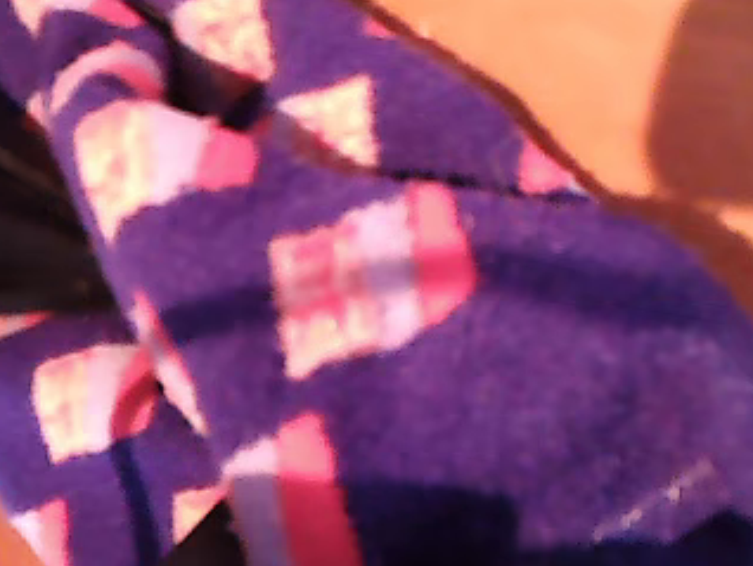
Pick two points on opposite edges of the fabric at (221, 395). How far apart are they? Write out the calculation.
Real span ≈ 8.3 cm
Endpoints: (46, 561), (513, 121)
Span in pixels = sqrt((513 - 46)^2 + (561 - 121)^2) = 642 px
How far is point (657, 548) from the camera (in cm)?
9.3
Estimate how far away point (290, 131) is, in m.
0.13
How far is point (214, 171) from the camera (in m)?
0.12
